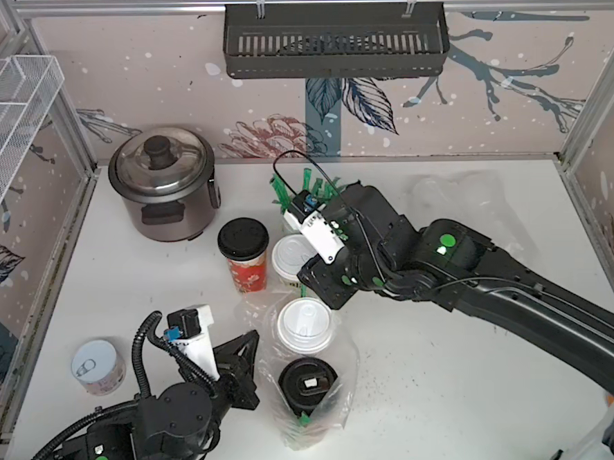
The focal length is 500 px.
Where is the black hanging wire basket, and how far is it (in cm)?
(345, 40), 108.1 cm
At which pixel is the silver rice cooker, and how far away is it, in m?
(165, 185), 0.936 m
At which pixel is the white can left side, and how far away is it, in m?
(96, 364), 0.856 m
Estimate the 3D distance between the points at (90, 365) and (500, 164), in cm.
101.5
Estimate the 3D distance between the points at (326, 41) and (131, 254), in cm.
61.2
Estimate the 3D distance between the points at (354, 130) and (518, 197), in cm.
41.3
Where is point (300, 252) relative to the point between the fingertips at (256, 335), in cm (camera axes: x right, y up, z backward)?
6.2, 10.4, -13.9
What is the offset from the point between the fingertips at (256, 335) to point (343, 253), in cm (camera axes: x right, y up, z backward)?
11.6, 12.5, 8.7
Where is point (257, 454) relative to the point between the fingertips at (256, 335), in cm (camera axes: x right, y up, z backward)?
-0.9, -22.3, -10.9
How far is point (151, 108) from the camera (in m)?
1.172
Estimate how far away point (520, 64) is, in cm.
108.9
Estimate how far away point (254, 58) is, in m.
0.943
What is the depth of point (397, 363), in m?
0.910
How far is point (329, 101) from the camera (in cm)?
116.4
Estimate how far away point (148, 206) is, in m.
0.980
